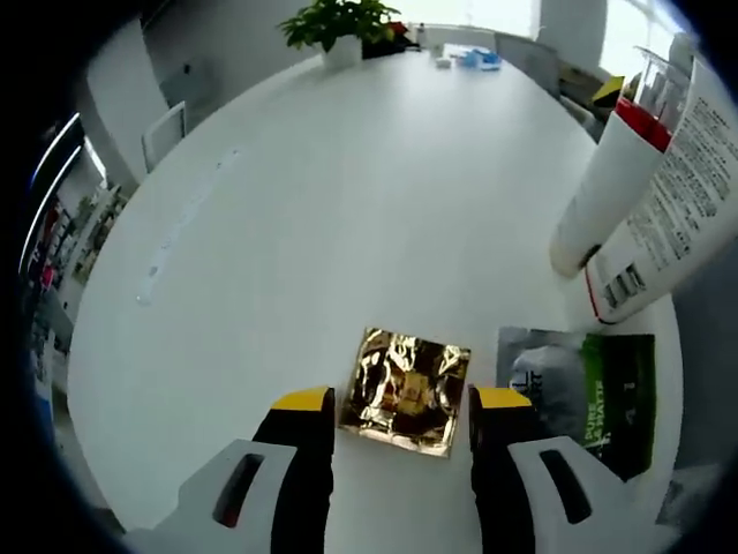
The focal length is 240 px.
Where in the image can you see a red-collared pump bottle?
(611, 173)

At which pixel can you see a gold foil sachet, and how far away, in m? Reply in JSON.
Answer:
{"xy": [404, 390], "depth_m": 0.125}

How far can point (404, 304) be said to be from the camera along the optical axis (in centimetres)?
15.0

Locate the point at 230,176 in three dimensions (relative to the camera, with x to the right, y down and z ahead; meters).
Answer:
(-0.225, -0.149, 0.258)

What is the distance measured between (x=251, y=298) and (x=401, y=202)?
0.140 metres

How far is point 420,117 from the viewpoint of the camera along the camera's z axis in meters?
0.277

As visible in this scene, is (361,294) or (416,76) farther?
(416,76)

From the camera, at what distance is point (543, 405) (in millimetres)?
108

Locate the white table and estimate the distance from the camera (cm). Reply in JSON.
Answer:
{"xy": [300, 196], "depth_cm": 21.0}

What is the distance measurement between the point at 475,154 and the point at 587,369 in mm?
226

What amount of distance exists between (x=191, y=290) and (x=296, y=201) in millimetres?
133

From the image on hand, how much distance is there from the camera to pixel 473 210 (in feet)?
0.599

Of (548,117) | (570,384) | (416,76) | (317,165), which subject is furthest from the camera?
(416,76)

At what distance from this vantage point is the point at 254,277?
170mm

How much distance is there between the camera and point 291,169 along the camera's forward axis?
9.36 inches

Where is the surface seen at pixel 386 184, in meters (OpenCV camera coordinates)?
(-0.006, -0.089, 0.205)

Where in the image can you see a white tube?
(680, 196)

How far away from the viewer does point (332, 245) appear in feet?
0.579

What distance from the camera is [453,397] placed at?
120 mm

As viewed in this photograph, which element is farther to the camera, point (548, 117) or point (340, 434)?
point (548, 117)

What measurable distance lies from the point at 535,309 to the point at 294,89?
73.9 cm

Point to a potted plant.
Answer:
(346, 21)
